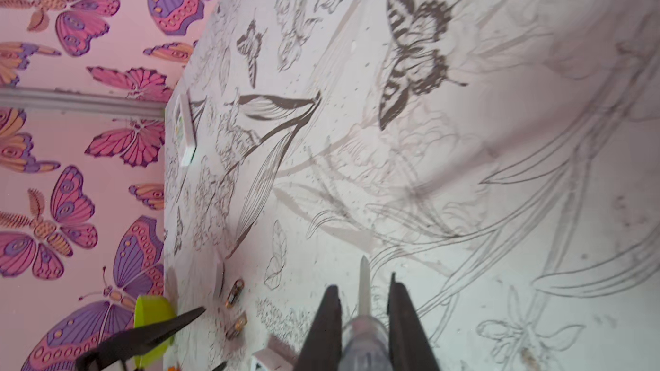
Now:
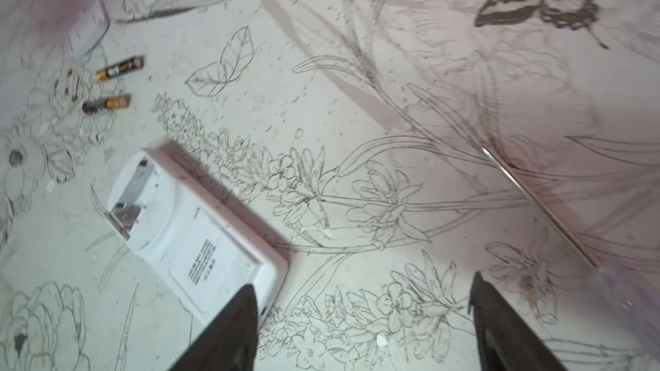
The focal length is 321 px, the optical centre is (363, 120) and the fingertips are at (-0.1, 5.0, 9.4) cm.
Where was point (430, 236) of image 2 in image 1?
[436, 341]
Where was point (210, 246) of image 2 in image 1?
out of view
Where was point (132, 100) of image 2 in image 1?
[246, 314]
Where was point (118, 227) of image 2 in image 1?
out of view
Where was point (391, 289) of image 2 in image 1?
out of view
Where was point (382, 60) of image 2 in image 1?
[346, 196]
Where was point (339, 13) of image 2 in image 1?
[312, 176]
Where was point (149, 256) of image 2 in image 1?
out of view
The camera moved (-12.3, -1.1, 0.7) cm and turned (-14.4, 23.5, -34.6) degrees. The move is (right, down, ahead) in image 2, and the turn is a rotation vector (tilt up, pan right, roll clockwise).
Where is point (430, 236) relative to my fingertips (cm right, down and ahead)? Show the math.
Same point in image 1: (436, 341)
Lens distortion: small
With the camera's turn undone = (436, 341) rotated by (14.4, -23.5, 34.6) degrees = (201, 215)
Disparity in x = 201 − 430 = -229 px
Pixels from centre = 201 − 363 = -162 px
Depth = (focal length × move right − pixels from centre × move ahead) / disparity = (321 × (-12.3) − (-162) × 0.7) / (-229) = (-3948.3 − (-113.4)) / (-229) = -3834.9 / (-229) = 16.7 cm
Right of the camera ≈ 3.5 cm
Down from the camera ≈ 5.7 cm
Offset = (right, down, depth) − fingertips = (3.5, 5.7, 16.7) − (-0.1, 5.0, 9.4) = (3.6, 0.7, 7.3) cm
Would closing now pinch that exact spot? no
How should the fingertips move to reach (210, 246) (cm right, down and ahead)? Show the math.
Same point in image 1: out of view, so can't triangulate
Estimated depth ≈ 20.0 cm
Right of the camera ≈ -9.6 cm
Down from the camera ≈ 7.4 cm
Offset = (right, down, depth) − fingertips = (-9.6, 7.4, 20.0) − (-0.1, 5.0, 9.4) = (-9.5, 2.4, 10.6) cm
Would closing now pinch that exact spot? no
